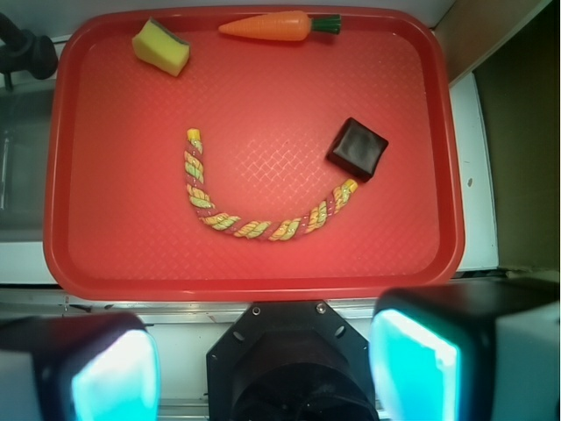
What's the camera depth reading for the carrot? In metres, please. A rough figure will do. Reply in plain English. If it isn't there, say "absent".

The carrot sits 0.28 m from the camera.

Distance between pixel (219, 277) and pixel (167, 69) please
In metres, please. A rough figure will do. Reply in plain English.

The real-world distance between pixel (219, 277) and pixel (167, 69) is approximately 0.21 m.

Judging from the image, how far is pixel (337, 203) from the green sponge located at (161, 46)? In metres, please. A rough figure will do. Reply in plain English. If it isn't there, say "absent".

The vector from pixel (337, 203) to the green sponge located at (161, 46) has a length of 0.23 m.

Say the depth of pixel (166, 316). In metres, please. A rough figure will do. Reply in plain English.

In camera coordinates, pixel (166, 316) has a depth of 0.28 m.

